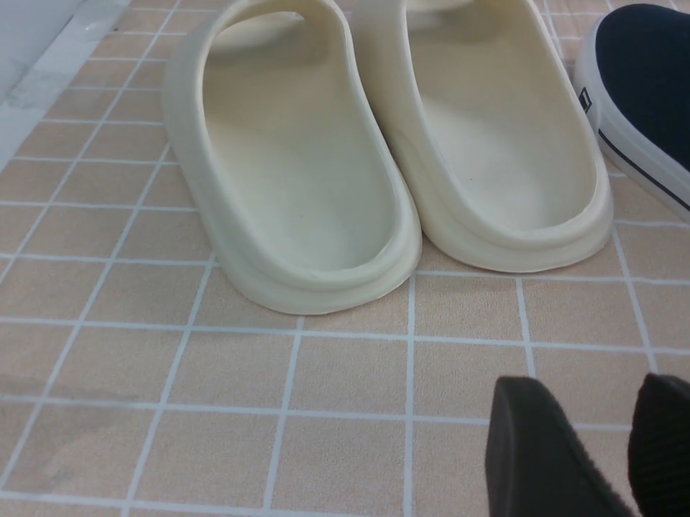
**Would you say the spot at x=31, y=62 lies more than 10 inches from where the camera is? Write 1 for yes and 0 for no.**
1

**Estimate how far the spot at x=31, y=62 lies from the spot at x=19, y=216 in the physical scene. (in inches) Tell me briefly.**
About 7.9 inches, straight-line.

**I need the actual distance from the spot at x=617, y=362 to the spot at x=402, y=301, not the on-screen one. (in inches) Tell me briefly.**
Roughly 3.6 inches in a straight line.

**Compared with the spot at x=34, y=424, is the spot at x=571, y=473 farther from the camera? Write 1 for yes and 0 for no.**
0

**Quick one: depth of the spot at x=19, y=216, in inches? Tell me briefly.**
Looks like 13.6 inches.

